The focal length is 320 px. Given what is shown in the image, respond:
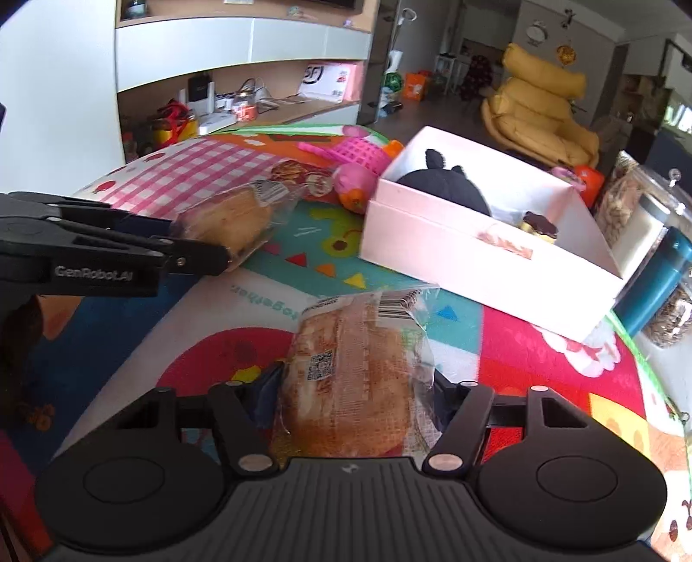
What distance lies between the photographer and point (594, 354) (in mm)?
211

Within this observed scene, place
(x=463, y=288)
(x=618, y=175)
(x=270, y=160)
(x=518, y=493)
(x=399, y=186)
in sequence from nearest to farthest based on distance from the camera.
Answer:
(x=518, y=493) < (x=399, y=186) < (x=463, y=288) < (x=270, y=160) < (x=618, y=175)

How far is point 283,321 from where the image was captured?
0.639 ft

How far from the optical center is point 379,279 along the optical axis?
0.235 m

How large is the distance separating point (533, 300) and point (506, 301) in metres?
0.022

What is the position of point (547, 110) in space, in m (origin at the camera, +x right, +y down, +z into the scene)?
(1.348, -1.239, 1.661)

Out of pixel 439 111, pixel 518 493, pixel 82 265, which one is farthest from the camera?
pixel 439 111

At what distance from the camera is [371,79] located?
198.9cm

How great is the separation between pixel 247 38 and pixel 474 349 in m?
1.291

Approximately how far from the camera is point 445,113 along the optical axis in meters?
3.216

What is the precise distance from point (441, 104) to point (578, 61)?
9.023 ft

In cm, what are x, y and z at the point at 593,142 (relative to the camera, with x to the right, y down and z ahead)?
(141.5, -87.1, 134.0)

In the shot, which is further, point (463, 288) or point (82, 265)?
point (463, 288)

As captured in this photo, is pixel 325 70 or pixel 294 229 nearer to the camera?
pixel 294 229

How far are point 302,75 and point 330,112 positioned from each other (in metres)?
0.396

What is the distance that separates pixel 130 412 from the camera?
0.215 feet

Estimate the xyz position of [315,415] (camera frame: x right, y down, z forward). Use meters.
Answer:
(-0.013, 0.043, 0.104)

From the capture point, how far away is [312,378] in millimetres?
113

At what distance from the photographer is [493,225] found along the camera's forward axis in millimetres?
192

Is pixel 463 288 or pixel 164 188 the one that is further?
pixel 164 188

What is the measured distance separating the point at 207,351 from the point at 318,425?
99 millimetres

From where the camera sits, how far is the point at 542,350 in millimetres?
208

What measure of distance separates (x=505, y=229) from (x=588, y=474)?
0.575 ft
